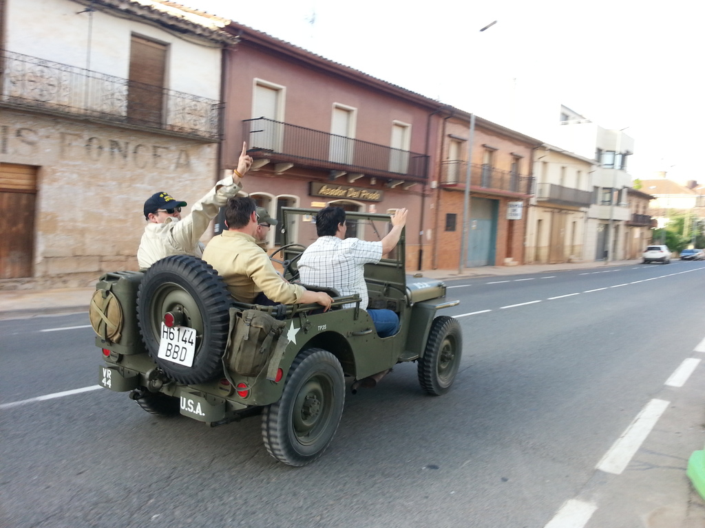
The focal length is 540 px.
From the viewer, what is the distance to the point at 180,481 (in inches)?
123

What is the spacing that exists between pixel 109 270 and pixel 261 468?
1175 cm

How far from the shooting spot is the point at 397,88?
69.4ft

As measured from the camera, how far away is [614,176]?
4256 cm

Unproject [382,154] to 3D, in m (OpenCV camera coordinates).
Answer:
(1.16, -4.27, 21.08)

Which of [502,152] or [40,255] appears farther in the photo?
[502,152]

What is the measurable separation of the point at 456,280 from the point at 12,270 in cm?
1383

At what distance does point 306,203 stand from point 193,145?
466 centimetres

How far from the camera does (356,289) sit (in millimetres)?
4078

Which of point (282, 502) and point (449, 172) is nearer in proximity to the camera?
point (282, 502)

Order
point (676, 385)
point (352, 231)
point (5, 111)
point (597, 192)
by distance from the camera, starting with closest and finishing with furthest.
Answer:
point (352, 231)
point (676, 385)
point (5, 111)
point (597, 192)

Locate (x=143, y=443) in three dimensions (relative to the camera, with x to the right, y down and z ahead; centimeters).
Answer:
(-140, 120, 363)

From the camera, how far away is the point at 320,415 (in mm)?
3580

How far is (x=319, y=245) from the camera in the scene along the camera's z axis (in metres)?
4.03

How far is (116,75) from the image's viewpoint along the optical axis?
1330 centimetres

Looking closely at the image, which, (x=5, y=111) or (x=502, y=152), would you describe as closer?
(x=5, y=111)

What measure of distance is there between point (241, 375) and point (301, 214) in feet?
7.66

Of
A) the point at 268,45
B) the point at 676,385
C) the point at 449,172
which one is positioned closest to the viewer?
the point at 676,385

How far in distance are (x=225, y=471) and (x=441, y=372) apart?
2.53 metres

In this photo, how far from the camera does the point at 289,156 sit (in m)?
17.0

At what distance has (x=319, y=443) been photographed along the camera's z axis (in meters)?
3.52

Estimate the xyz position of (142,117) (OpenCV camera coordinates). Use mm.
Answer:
(-5322, -3714, 13773)

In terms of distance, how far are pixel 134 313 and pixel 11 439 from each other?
125 centimetres
